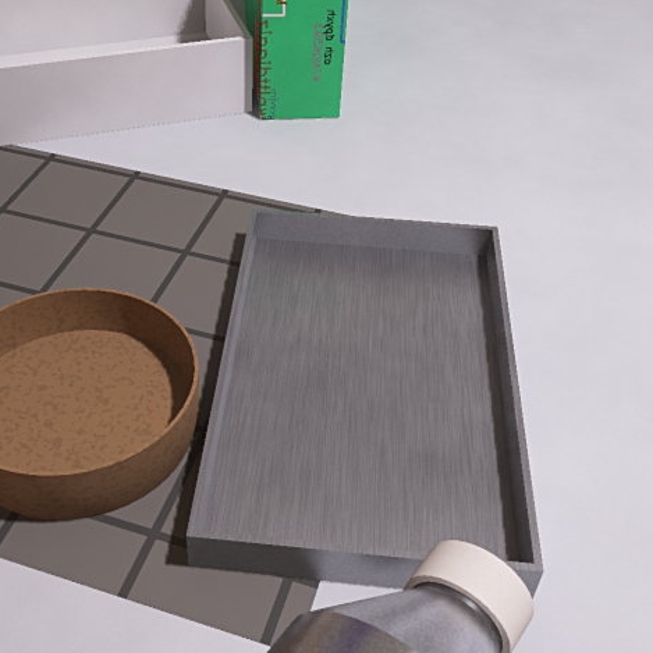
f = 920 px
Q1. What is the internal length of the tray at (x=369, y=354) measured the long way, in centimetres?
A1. about 15.8 cm

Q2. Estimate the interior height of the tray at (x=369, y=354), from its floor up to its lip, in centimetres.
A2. about 1.4 cm

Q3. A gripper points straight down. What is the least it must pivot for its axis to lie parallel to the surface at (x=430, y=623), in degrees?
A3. about 57°

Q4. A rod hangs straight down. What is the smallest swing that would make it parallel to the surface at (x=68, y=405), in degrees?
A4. about 90°

